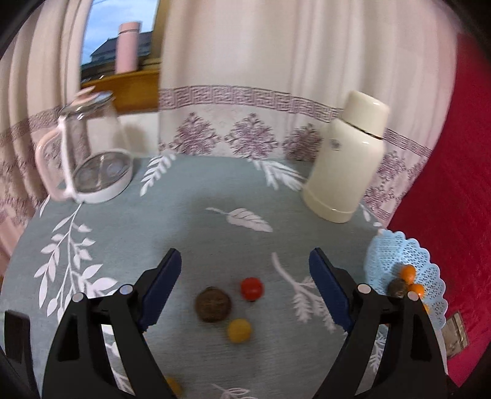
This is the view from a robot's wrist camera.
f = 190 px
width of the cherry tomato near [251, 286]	2.5 cm
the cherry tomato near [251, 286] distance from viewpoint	19.8 cm
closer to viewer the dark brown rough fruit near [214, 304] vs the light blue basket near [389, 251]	the dark brown rough fruit
